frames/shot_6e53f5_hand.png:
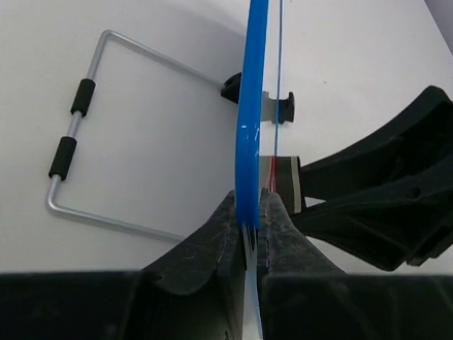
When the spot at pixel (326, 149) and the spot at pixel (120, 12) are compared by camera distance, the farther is the spot at pixel (326, 149).
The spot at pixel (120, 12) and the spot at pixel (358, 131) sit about 282 millimetres from each other.
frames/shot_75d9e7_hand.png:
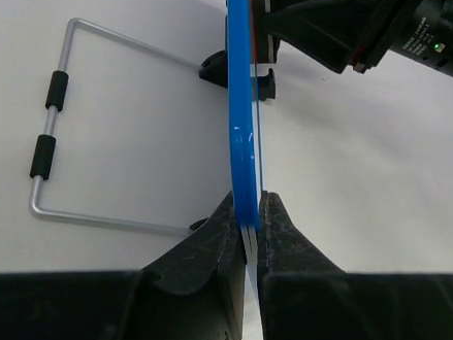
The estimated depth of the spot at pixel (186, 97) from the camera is 336 millimetres.
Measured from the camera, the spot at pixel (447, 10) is 284 millimetres away.
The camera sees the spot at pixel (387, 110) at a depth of 509 millimetres.
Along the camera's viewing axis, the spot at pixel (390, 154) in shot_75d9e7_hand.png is 471 millimetres out.
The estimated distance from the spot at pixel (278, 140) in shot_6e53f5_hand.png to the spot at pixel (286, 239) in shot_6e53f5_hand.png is 288 millimetres.
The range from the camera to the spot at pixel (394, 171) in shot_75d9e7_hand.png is 461 millimetres.
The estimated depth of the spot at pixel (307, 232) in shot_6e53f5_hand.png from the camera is 255 millimetres.
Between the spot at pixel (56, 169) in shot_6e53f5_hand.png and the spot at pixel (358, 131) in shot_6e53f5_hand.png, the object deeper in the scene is the spot at pixel (358, 131) in shot_6e53f5_hand.png.
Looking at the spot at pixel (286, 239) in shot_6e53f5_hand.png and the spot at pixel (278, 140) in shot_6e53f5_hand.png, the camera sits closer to the spot at pixel (286, 239) in shot_6e53f5_hand.png.
